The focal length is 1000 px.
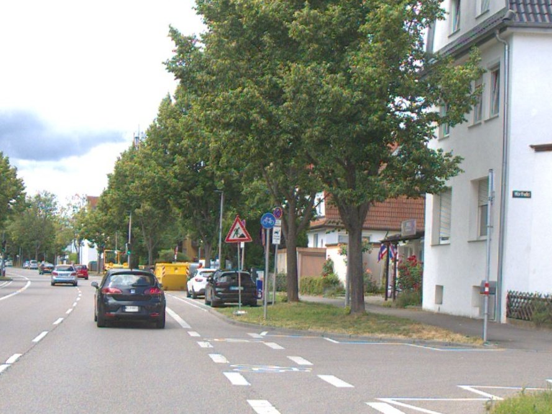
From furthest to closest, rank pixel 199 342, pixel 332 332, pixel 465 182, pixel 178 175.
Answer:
pixel 178 175, pixel 465 182, pixel 332 332, pixel 199 342

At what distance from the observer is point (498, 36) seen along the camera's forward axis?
2786 cm

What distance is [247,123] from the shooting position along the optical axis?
1025 inches

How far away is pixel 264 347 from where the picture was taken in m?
19.7

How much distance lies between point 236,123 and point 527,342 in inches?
343

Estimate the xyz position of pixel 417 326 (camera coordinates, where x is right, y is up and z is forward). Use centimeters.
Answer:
(353, -288, 2559)

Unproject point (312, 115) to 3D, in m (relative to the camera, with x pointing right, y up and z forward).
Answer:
(0.87, 2.13, 24.94)

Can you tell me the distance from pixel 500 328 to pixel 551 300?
1384mm

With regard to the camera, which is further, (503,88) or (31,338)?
(503,88)

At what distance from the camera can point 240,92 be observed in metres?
25.6

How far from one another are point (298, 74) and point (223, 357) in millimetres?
9234

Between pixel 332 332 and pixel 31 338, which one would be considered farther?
pixel 332 332

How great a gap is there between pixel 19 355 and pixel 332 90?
10767 millimetres

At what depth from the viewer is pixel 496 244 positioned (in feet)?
92.5

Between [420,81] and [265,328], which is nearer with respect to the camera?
[265,328]

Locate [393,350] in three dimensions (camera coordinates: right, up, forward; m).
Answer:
(2.33, -2.71, 20.15)

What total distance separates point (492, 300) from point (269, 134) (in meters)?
7.02

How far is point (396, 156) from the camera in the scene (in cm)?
2608

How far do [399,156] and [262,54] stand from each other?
4310 mm

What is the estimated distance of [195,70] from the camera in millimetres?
27362

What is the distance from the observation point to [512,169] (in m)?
27.6

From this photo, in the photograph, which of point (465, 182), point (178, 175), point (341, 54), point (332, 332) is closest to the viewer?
point (332, 332)

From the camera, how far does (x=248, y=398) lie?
1180 centimetres
